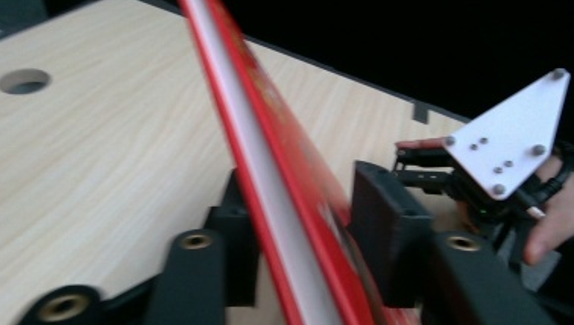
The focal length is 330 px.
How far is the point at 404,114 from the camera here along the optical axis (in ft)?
1.487

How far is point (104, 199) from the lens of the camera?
27.9cm

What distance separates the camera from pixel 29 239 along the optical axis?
24.3 cm

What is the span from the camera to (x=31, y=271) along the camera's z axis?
0.228 m

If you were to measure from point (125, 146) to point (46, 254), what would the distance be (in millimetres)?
121

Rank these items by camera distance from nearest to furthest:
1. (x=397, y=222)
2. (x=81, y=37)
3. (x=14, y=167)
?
(x=397, y=222)
(x=14, y=167)
(x=81, y=37)

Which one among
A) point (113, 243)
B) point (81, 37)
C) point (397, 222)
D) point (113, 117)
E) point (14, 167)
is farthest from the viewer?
point (81, 37)

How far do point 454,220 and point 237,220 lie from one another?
0.327 meters

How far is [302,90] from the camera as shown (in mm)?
448

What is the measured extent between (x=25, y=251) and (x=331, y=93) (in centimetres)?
37.2

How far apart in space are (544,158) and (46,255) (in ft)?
1.134

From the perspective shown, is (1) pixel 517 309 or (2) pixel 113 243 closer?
(1) pixel 517 309

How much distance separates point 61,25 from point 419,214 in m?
0.538

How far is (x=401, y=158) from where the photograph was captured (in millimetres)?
308

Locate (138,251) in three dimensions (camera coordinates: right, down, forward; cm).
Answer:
(-11.6, 7.0, 25.4)

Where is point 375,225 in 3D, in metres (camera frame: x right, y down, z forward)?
(0.023, 0.016, 0.085)

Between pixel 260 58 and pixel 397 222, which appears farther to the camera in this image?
pixel 260 58

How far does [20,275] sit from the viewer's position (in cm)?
22.5

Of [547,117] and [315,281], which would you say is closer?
[315,281]

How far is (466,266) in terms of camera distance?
6.2 centimetres

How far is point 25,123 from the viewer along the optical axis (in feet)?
1.038

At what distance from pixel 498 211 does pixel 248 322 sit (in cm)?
20.1

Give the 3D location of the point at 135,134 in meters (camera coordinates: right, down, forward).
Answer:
(-0.157, -0.029, 0.337)
